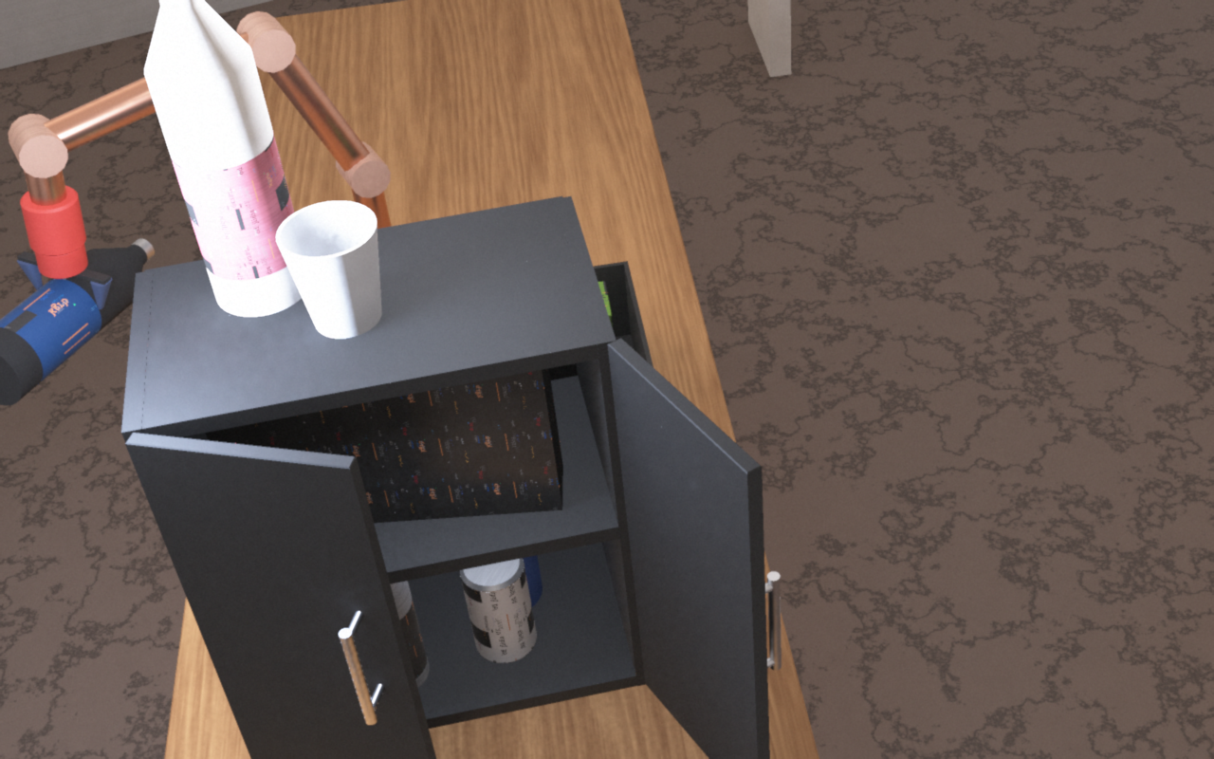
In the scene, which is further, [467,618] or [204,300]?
[467,618]

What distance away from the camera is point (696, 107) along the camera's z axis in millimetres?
3753

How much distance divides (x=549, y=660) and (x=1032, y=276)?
6.093 feet

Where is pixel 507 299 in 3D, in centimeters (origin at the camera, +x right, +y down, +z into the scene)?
(-8.8, -7.1, 135.2)

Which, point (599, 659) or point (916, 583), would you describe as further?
point (916, 583)

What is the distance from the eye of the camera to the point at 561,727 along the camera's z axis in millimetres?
1562

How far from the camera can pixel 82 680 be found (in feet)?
8.29

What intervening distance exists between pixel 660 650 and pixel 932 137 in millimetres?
2330

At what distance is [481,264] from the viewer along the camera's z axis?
139.6cm

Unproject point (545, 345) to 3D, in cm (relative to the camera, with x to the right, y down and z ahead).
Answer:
(-5.2, -2.9, 129.7)

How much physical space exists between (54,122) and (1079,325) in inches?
78.83

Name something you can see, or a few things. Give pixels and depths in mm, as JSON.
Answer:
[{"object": "can", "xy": [500, 610], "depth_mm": 1552}]

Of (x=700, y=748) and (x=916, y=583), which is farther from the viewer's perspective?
(x=916, y=583)

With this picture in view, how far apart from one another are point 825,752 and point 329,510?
4.181 feet

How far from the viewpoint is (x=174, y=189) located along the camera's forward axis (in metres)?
3.67

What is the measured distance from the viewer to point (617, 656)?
1.60 m

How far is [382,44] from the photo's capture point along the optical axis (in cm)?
273.4

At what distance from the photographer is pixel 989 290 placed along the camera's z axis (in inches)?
122.25
